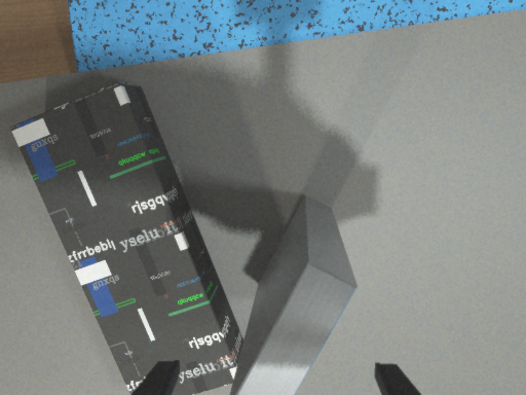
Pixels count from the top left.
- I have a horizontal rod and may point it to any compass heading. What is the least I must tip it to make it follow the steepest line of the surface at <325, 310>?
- Approximately 0 degrees
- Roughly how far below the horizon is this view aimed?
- Approximately 79 degrees
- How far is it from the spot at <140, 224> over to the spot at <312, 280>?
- Approximately 17.1 cm
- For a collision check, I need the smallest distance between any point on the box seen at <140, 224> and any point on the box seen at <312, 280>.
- Approximately 2.9 cm
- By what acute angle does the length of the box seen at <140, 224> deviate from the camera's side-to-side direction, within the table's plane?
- Approximately 69 degrees
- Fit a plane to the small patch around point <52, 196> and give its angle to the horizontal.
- Approximately 0 degrees
